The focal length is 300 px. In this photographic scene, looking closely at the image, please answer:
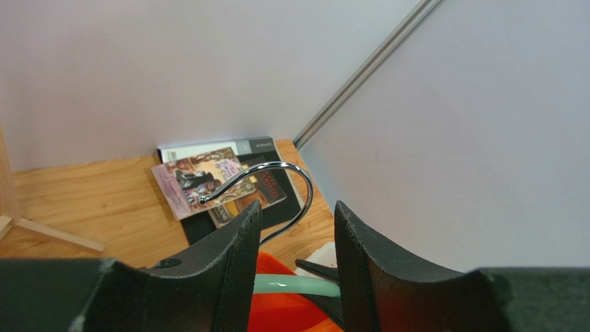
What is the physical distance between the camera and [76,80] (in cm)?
41.6

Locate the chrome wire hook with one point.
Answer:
[278,164]

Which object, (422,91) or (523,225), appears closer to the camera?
(523,225)

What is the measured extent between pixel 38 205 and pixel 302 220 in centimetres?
55.2

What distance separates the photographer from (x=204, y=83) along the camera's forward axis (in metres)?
0.548

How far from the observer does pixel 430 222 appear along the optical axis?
28.90 inches

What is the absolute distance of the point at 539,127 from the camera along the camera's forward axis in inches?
21.96

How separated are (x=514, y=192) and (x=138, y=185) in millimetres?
769

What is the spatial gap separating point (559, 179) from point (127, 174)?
0.839 metres

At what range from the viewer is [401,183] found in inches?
30.39

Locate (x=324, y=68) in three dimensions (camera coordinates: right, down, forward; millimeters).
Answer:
(59, -236, 698)

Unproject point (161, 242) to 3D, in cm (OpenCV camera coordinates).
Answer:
(-26.8, 14.4, 57.9)

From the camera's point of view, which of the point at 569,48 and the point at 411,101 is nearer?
the point at 569,48

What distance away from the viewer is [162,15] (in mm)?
395

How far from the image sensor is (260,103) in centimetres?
70.1

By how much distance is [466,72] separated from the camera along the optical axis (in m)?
0.629

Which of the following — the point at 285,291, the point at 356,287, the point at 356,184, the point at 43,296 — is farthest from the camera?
the point at 356,184

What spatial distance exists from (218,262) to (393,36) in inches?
29.63
